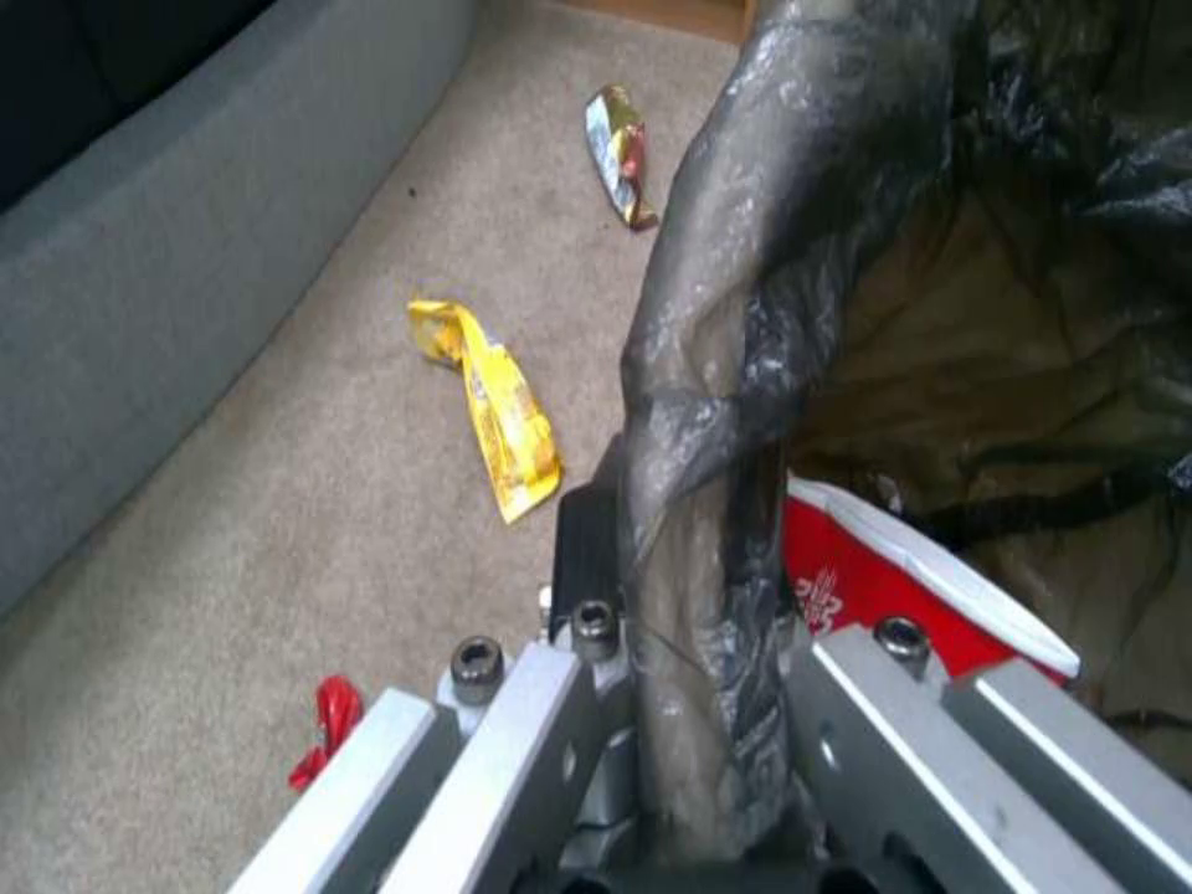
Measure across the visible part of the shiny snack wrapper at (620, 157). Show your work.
Actual span: about 5.7 cm
Edges: (596, 161), (643, 154)
Apparent span = sqrt((643 - 596)^2 + (161 - 154)^2) = 48 px
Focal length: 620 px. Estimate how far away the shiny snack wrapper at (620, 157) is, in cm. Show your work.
Depth = focal length * actual span / apparent span = 620 * 5.7 / 48 = 73.6 cm
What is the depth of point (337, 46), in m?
0.581
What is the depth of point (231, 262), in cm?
51.5
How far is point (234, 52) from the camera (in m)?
0.479
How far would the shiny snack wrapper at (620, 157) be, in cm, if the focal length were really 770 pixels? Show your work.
Depth = focal length * actual span / apparent span = 770 * 5.7 / 48 = 91.4 cm
